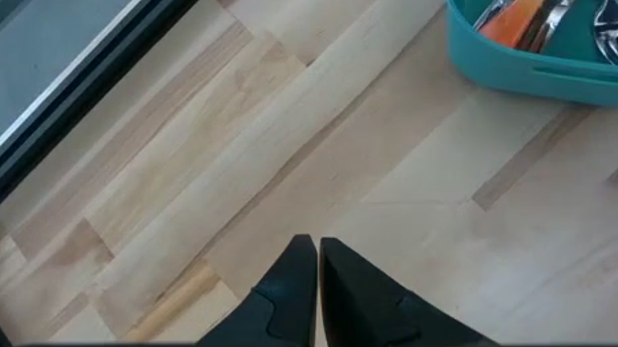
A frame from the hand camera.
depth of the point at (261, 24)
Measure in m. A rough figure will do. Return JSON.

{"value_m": 0.30}

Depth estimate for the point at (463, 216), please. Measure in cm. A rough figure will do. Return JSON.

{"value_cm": 26}

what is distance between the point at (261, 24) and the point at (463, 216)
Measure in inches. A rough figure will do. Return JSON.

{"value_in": 7}

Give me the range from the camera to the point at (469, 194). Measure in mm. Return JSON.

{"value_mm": 265}

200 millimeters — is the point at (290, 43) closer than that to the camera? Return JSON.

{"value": false}

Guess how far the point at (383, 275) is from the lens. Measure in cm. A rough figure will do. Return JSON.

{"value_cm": 8}

